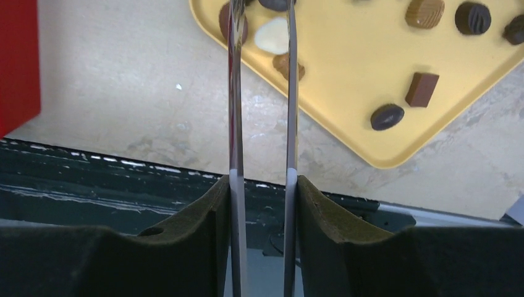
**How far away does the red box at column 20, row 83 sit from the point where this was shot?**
Measured from the camera, the red box at column 20, row 83 is 9.0 inches away.

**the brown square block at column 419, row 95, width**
The brown square block at column 419, row 95 has a width of 0.9 inches.

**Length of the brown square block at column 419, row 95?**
The span of the brown square block at column 419, row 95 along its longest direction is 1.4 inches.

